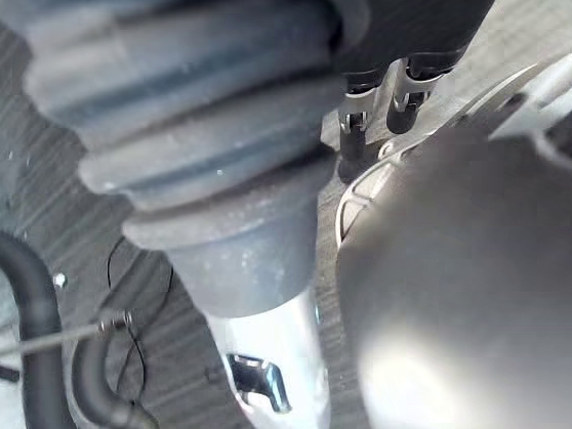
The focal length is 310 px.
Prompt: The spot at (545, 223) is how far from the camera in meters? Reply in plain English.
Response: 0.063 m from the camera.

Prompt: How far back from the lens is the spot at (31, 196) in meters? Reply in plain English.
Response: 0.858 m from the camera.

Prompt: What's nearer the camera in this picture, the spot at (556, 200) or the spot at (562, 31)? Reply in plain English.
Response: The spot at (556, 200) is the nearer one.

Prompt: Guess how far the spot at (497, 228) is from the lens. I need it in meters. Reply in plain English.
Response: Depth: 0.067 m.

